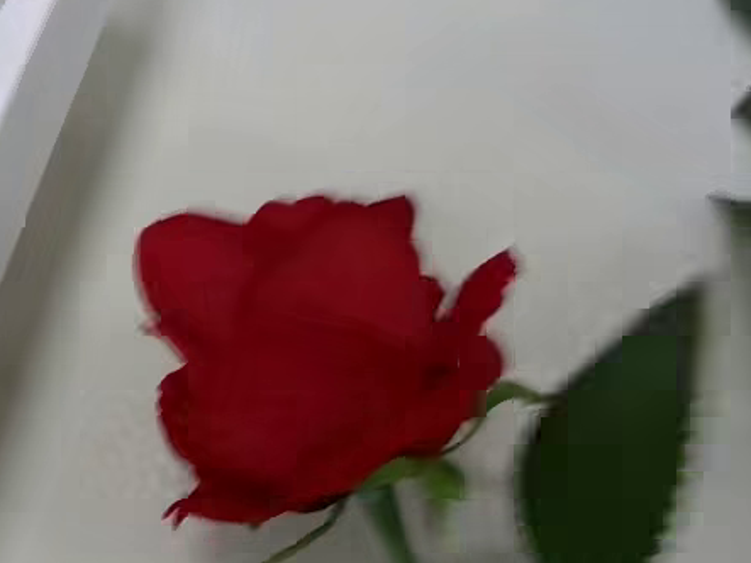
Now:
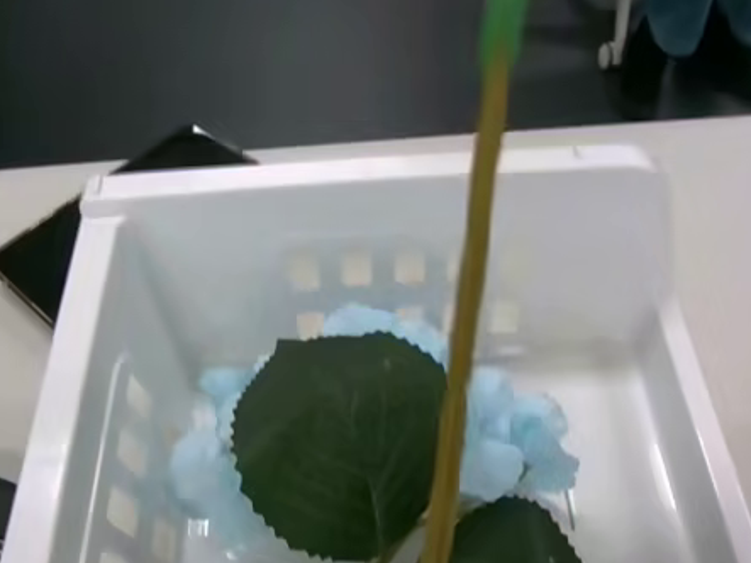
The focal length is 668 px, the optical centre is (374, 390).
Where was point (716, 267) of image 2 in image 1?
out of view
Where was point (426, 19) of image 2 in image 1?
out of view
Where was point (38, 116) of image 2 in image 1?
out of view
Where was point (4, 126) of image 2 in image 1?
out of view
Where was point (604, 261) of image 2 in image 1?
out of view
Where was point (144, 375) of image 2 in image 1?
out of view
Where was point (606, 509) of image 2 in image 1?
out of view
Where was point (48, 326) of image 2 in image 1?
out of view
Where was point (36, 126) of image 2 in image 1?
out of view
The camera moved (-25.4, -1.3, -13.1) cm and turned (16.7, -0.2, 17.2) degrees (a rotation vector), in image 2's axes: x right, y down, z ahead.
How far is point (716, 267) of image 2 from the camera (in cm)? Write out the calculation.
Match in image 1: out of view, so can't triangulate
Depth by eye ≈ 40.4 cm
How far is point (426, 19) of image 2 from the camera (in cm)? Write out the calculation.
Match in image 1: out of view, so can't triangulate
Depth by eye ≈ 184.3 cm
